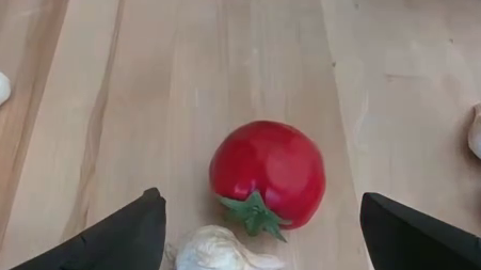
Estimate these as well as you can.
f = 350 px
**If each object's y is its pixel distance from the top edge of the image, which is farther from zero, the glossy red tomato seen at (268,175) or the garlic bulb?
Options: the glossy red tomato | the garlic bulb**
the garlic bulb

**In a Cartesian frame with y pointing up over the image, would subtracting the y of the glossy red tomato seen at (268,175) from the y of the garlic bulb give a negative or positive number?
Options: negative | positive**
negative

